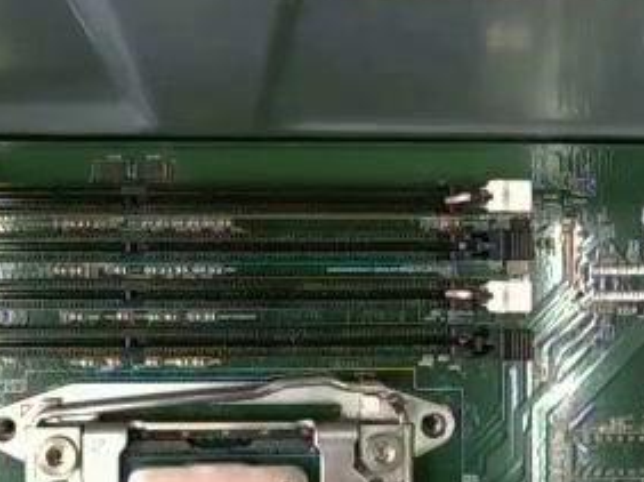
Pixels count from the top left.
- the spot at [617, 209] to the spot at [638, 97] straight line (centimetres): 5.1
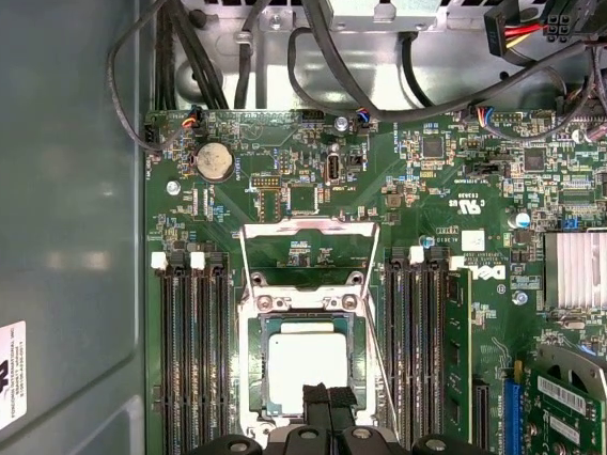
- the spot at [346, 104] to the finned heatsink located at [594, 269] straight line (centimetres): 16.7
